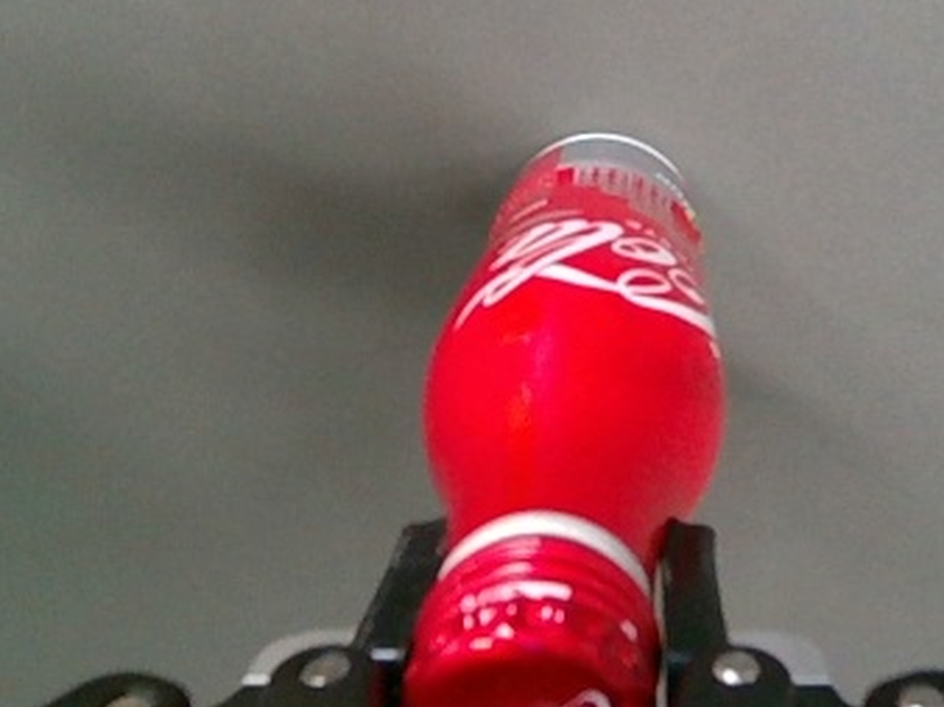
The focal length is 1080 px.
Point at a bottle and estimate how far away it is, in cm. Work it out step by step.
Location: (576, 367)
Edges: (433, 476), (700, 495)
Size in the image = sqrt((700 - 433)^2 + (495 - 476)^2) = 268 px
Physical size ≈ 3.7 cm
Distance from the camera = focal length * physical size / size in the image = 1080 * 3.7 / 268 = 14.9 cm
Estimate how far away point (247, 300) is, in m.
0.281
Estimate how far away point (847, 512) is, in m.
0.295
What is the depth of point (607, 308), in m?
0.156
